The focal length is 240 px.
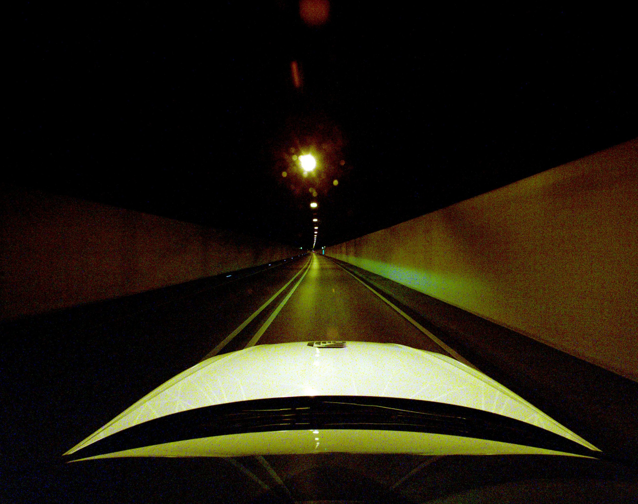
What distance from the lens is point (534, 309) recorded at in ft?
12.3

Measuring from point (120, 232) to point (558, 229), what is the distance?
1029 centimetres

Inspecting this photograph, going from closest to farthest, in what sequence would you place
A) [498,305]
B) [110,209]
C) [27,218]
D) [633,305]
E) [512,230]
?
1. [633,305]
2. [512,230]
3. [498,305]
4. [27,218]
5. [110,209]

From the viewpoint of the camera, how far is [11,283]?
4.72 meters

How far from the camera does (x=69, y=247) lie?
5.80 m

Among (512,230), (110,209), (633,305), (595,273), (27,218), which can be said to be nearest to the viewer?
(633,305)

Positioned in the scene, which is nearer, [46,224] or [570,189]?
[570,189]

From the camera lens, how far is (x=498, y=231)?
4.60m

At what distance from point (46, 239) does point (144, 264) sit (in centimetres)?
300

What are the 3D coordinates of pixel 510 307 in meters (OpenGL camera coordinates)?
(3.31, -1.00, -4.23)

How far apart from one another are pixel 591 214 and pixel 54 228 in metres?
9.87

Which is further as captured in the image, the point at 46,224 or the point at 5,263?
the point at 46,224

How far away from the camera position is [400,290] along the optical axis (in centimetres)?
836

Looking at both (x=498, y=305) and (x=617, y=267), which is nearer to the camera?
(x=617, y=267)

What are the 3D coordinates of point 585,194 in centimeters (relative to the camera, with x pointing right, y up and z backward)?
(338, 71, -308)

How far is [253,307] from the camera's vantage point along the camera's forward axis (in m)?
6.56

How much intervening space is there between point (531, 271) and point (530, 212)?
0.96 meters

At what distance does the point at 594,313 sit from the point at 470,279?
2.47m

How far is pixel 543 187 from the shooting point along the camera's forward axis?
144 inches

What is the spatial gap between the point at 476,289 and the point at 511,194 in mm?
2041

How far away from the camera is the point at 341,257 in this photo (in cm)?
3673

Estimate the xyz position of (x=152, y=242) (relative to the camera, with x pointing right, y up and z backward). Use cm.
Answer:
(-618, 30, -866)

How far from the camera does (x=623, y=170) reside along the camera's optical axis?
2681 millimetres
